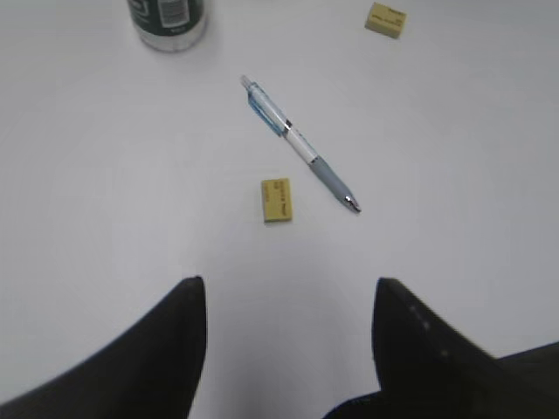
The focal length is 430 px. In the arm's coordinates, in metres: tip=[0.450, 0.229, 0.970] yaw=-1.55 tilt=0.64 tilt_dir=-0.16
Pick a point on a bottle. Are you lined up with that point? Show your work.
Bottle: at (167, 19)
Going straight down, the gripper lands at: (246, 306)
Error right in the image ≈ -0.068 m
Error up in the image ≈ 0.206 m
Image right, in the arm's axes = (cos(yaw), sin(yaw)) = (cos(-1.55), sin(-1.55)) = (0.021, -1.000)
Image up, in the arm's axes = (-sin(yaw), cos(yaw)) = (1.000, 0.021)
Move = error right · image right + error up · image up = -0.068 · (0.021, -1.000) + 0.206 · (1.000, 0.021) = (0.205, 0.072) m
Target = tip + move = (0.450, 0.229) + (0.205, 0.072) = (0.655, 0.301) m
Distance to move = √(0.205² + 0.072²) = 0.217 m
Lined up (within 0.02 m)? 0.217 ≥ 0.02, so no
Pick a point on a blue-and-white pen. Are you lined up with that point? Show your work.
Blue-and-white pen: at (299, 144)
Going straight down, the gripper lands at: (246, 306)
Error right in the image ≈ 0.038 m
Error up in the image ≈ 0.126 m
Image right, in the arm's axes = (cos(yaw), sin(yaw)) = (cos(-1.55), sin(-1.55)) = (0.021, -1.000)
Image up, in the arm's axes = (-sin(yaw), cos(yaw)) = (1.000, 0.021)
Move = error right · image right + error up · image up = 0.038 · (0.021, -1.000) + 0.126 · (1.000, 0.021) = (0.127, -0.035) m
Target = tip + move = (0.450, 0.229) + (0.127, -0.035) = (0.577, 0.194) m
Distance to move = √(0.127² + (-0.035)²) = 0.132 m
Lined up (within 0.02 m)? 0.132 ≥ 0.02, so no
